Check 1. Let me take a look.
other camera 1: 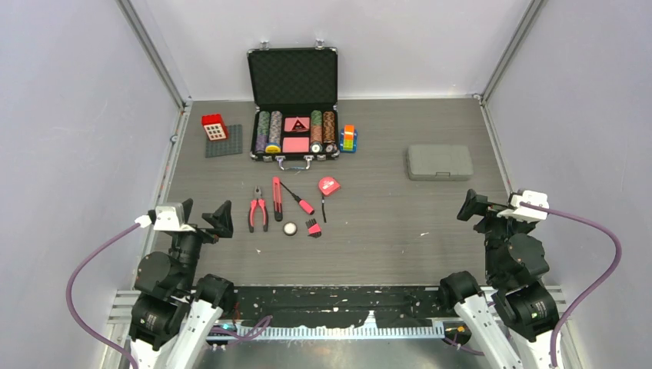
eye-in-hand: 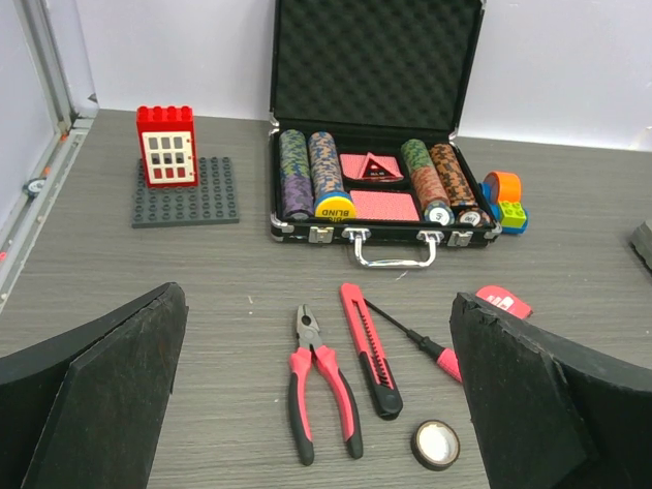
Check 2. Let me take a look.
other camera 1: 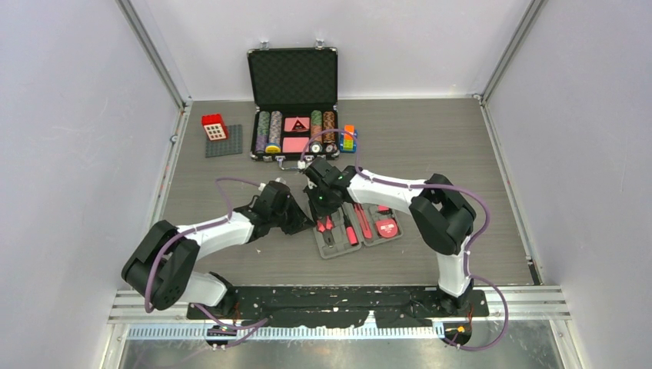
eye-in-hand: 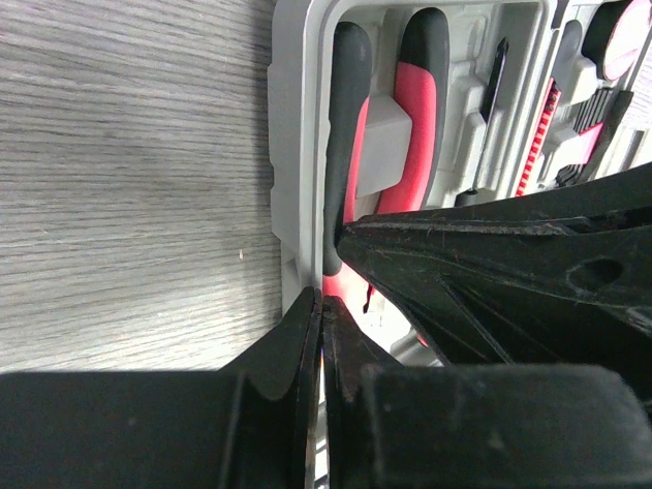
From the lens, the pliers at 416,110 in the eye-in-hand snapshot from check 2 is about 14.9 centimeters away.
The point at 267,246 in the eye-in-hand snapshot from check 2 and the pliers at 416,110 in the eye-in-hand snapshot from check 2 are 7.0 centimeters apart.
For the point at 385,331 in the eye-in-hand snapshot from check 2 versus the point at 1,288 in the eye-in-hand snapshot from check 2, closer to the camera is the point at 1,288 in the eye-in-hand snapshot from check 2.
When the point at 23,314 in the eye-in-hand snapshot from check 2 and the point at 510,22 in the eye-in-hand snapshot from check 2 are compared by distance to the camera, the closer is the point at 23,314 in the eye-in-hand snapshot from check 2.
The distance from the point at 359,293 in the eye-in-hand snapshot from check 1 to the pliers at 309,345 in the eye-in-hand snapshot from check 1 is 9.4 centimeters.
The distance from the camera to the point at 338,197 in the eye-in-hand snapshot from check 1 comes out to 53.6 centimeters.
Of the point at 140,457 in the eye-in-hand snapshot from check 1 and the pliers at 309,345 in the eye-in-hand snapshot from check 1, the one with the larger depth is the pliers at 309,345 in the eye-in-hand snapshot from check 1.
